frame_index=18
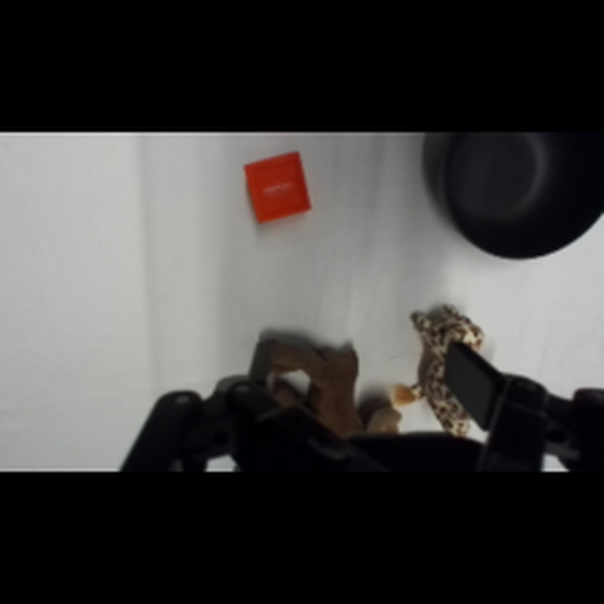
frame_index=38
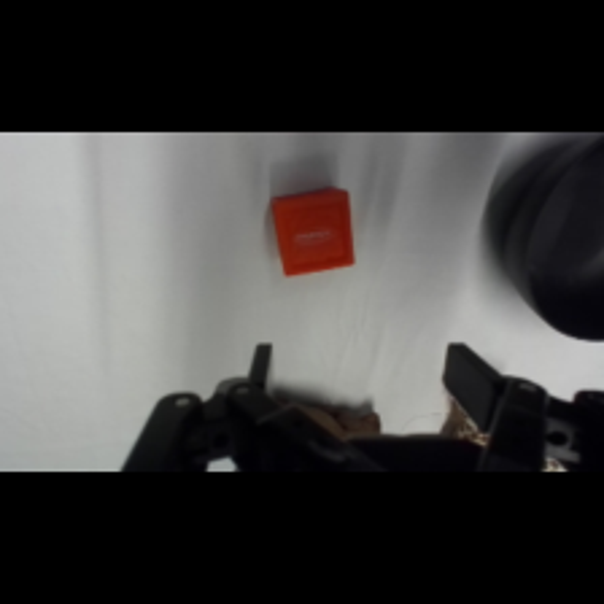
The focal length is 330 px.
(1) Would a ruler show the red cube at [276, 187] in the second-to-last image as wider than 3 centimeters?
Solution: yes
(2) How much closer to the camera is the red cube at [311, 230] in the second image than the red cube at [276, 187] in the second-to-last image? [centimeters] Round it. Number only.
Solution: 8
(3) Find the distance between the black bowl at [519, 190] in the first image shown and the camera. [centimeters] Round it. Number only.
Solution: 37
